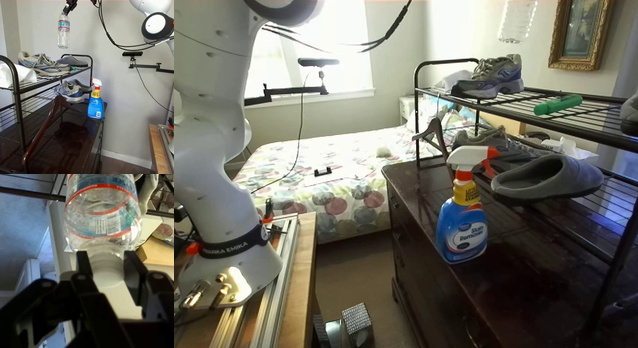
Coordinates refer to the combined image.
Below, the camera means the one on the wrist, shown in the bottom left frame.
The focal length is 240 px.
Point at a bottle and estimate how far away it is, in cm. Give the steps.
Pixel: (103, 195)
Edges: (65, 203), (137, 203)
Apparent size = 137 - 65 = 72 px
Physical size: about 5.9 cm
Depth = focal length * physical size / apparent size = 240 * 5.9 / 72 = 19.7 cm
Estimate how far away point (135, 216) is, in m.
0.189
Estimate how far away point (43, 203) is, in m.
2.114
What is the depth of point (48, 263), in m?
2.991
